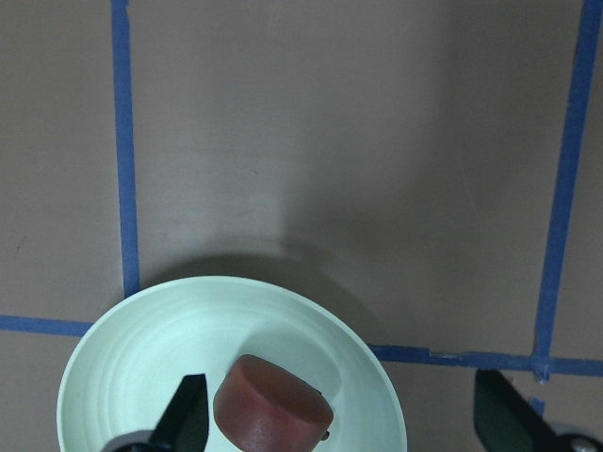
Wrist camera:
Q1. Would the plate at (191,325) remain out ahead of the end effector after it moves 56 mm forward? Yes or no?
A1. yes

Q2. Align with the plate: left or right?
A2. left

